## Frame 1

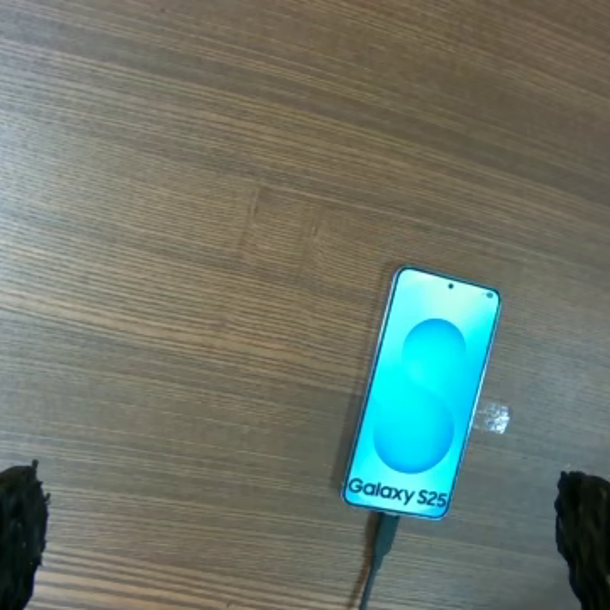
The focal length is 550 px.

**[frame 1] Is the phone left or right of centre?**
right

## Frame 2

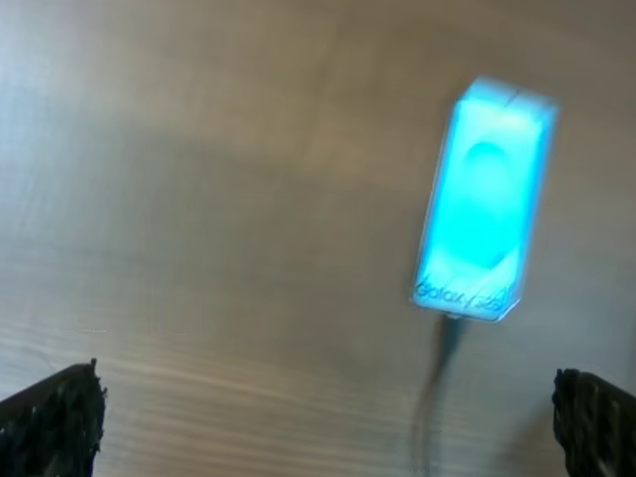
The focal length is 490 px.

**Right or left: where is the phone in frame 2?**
right

